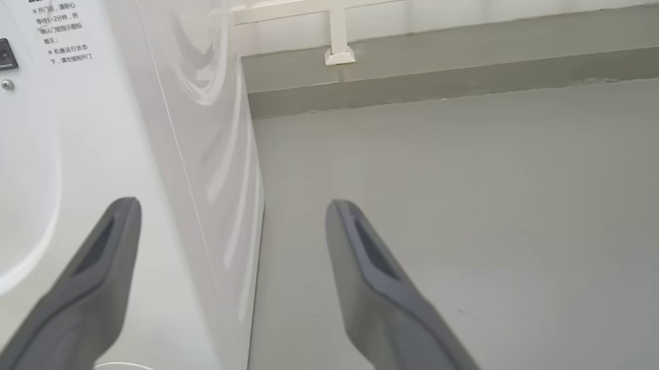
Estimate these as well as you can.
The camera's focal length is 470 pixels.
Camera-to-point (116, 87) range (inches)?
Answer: 11.6 inches
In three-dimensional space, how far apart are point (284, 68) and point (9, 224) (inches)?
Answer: 39.0 inches
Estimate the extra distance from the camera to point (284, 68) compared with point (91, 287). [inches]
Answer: 47.9 inches
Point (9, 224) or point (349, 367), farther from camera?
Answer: point (349, 367)
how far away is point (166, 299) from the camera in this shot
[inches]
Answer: 16.5 inches
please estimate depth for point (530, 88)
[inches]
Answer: 47.9 inches
